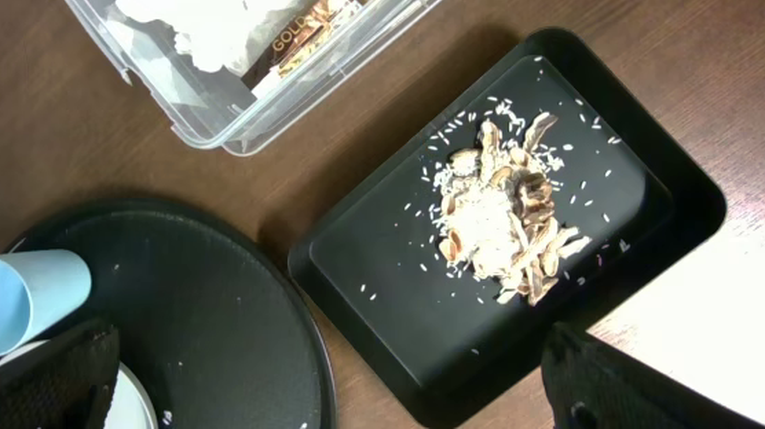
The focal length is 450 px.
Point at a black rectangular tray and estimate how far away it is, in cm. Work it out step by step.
Position in the image: (449, 345)
Edges: (366, 358), (646, 112)
Span in the image = √((646 − 366)² + (358 − 112)²) = 373 px
Real span ≈ 27.7 cm
Distance from the camera = focal length × real span ÷ span in the image = 450 × 27.7 ÷ 373 = 33.4 cm
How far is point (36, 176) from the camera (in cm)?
42.3
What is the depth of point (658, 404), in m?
0.062
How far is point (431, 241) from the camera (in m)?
0.366
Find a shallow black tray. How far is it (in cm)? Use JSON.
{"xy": [223, 348], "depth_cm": 39.6}
